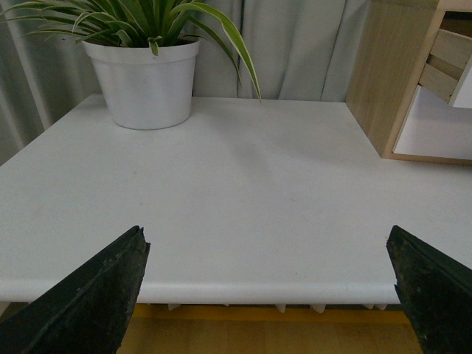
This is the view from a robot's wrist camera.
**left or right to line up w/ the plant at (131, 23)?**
left

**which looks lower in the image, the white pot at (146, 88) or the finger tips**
The finger tips

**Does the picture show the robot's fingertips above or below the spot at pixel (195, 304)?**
Above

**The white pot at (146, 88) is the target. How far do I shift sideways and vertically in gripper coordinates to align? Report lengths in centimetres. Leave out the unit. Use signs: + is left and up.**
(14.5, -3.4)

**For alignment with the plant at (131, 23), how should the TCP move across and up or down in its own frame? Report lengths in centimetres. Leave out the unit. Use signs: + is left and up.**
(14.7, 5.4)

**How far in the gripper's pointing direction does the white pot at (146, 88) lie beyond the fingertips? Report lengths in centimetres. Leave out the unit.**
37.8

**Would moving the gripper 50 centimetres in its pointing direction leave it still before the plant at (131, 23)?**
No

